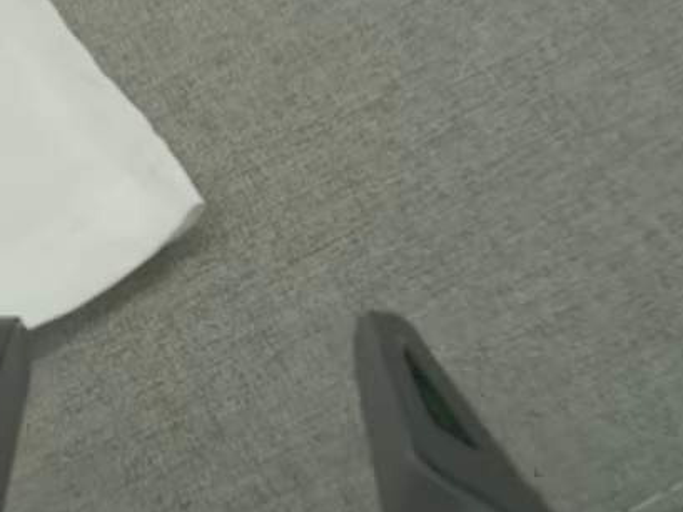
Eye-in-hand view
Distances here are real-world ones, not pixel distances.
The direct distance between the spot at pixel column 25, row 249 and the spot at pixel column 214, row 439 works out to 43 mm.
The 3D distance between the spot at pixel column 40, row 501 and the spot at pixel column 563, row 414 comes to 78 mm.
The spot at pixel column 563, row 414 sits 126 mm from the camera.
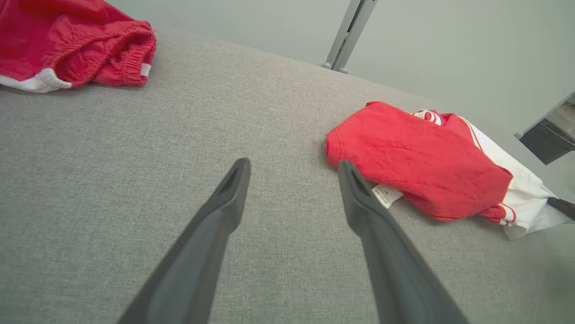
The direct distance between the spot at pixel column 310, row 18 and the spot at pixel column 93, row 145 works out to 716 mm.
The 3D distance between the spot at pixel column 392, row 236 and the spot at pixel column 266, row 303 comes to 133 mm.
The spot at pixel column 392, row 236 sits 68 mm from the camera.
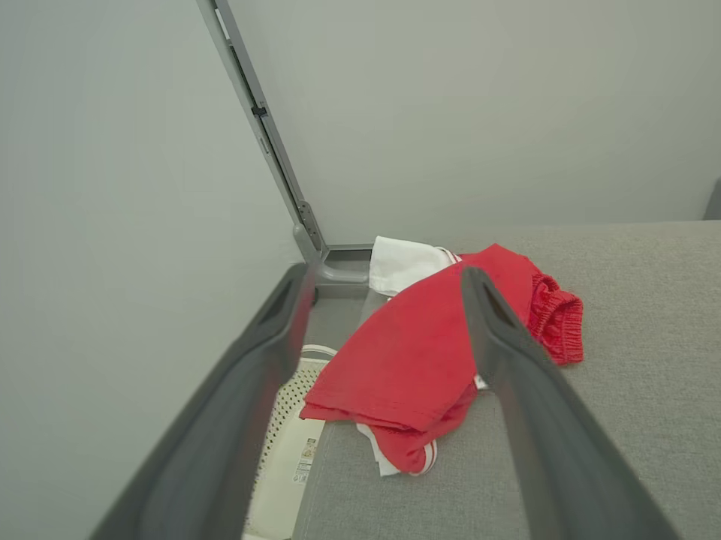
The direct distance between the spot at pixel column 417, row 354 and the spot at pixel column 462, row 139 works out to 593 mm.
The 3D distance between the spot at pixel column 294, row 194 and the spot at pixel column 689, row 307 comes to 816 mm.
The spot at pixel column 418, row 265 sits 410 mm from the camera.
